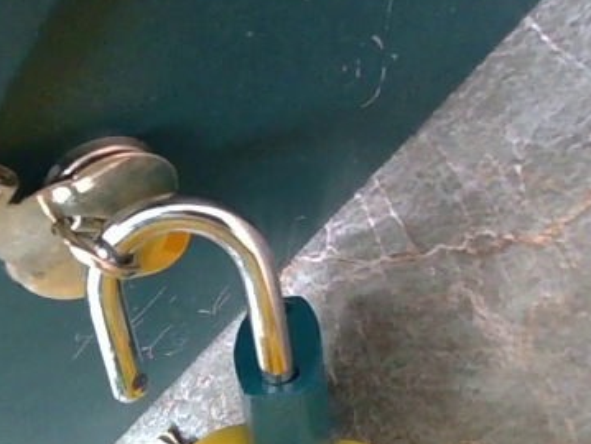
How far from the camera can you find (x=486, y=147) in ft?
0.291

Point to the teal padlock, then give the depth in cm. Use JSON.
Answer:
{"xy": [277, 370], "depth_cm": 7.7}

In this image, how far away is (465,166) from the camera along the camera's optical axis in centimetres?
9.0

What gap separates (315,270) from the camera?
0.105 m

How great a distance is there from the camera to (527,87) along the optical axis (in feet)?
0.281

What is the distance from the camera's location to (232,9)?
6.2cm

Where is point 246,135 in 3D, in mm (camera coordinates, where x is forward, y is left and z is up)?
(78, 6, 10)

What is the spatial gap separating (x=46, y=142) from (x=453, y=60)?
0.053 meters

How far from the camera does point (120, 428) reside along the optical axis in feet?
0.420

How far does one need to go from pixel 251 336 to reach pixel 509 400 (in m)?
0.035

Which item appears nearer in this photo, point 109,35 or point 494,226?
point 109,35

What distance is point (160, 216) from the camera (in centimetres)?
6.9

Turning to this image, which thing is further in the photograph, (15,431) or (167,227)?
(15,431)

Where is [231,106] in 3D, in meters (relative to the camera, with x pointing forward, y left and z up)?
(0.073, 0.007, 0.013)

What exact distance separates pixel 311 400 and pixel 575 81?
5.3 cm

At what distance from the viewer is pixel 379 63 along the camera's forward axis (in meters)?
0.080

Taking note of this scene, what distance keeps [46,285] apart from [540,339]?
0.061m

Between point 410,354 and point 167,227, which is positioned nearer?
point 167,227
